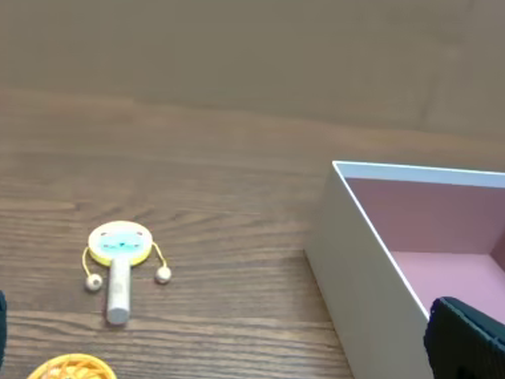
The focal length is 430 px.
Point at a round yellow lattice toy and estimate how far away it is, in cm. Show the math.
Pixel: (75, 375)
Edges: (29, 375), (114, 375)
Size in the image = 114 − 29 = 85 px
Physical size ≈ 4.4 cm
Depth = focal length × physical size ÷ size in the image = 430 × 4.4 ÷ 85 = 22.3 cm
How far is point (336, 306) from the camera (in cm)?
31.2
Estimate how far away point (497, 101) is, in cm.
64.5
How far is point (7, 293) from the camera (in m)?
0.296
